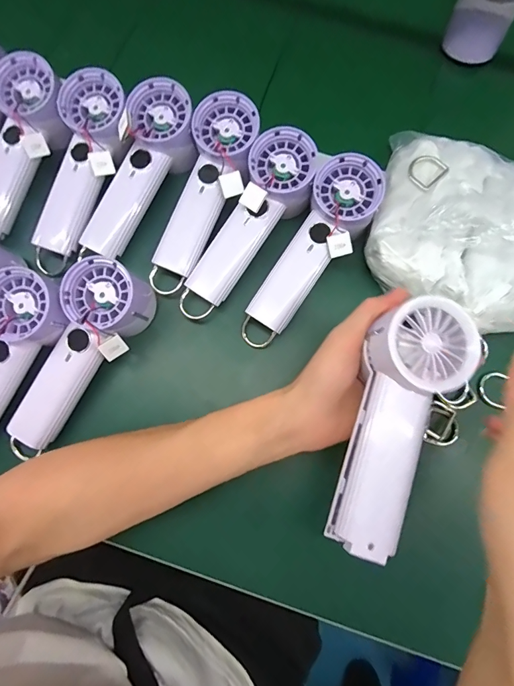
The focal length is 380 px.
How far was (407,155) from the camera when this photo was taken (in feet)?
1.230

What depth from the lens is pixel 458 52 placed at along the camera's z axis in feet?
1.487

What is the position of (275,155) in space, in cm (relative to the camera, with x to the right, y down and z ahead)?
(1.7, -17.6, 35.8)

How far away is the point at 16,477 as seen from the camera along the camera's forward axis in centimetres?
28.5

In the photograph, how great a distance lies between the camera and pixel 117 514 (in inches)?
11.26

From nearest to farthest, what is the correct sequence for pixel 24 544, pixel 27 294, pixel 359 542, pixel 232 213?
pixel 359 542 → pixel 24 544 → pixel 27 294 → pixel 232 213

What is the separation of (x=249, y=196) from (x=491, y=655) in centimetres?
35.6

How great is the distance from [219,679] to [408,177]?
53.0 centimetres

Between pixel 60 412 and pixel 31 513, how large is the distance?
0.086 metres

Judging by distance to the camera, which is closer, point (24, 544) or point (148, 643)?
point (24, 544)

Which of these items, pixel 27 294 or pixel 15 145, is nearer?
pixel 27 294

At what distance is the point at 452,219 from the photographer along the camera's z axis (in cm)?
34.0

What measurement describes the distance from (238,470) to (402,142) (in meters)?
0.363

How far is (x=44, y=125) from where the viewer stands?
1.215 ft

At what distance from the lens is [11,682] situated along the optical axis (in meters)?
0.256

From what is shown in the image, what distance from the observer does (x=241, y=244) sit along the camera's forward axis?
0.361 metres

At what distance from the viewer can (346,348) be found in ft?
0.910

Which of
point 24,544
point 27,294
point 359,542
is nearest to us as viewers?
point 359,542

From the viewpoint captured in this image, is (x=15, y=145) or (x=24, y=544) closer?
(x=24, y=544)

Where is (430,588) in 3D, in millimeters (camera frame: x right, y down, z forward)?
(156, 220, 343)

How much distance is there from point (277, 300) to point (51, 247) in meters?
0.225

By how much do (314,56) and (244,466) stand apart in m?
0.640

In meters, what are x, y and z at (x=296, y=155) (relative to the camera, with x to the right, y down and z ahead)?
(0.037, -0.176, 0.357)
